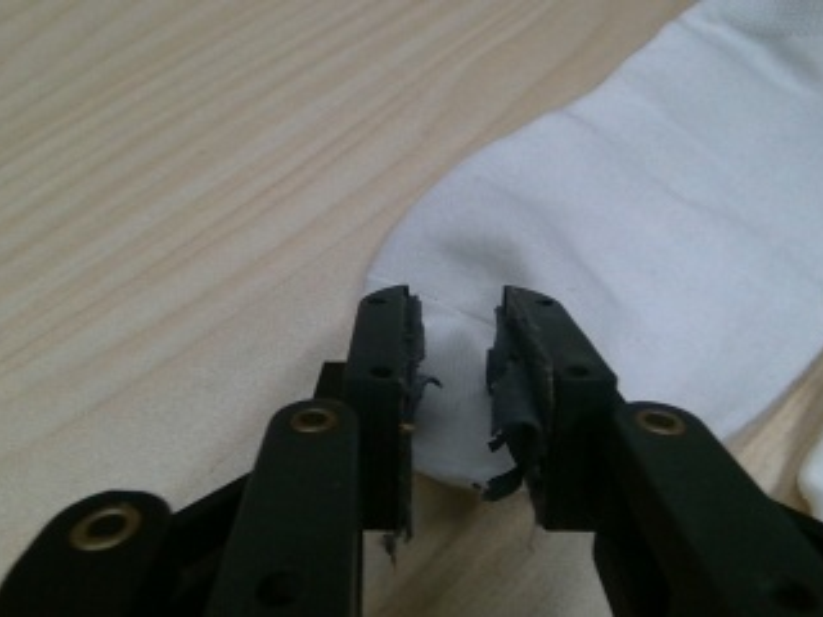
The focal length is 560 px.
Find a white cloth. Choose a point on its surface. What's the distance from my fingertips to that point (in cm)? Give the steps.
Where the fingertips would meet: pixel (456, 345), depth ≈ 11.4 cm
White cloth: pixel (711, 204), depth ≈ 13.2 cm
Forward = object depth − fingertip depth = 13.2 − 11.4 = 1.8 cm
Right of the fingertips ≈ 6.2 cm
Down from the fingertips ≈ -3.2 cm
Total distance = √(forward² + right² + down²) = √(1.8² + 6.2² + (-3.2)²) = 7.2 cm
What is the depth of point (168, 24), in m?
0.159
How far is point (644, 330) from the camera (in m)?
0.105
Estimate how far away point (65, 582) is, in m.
0.051
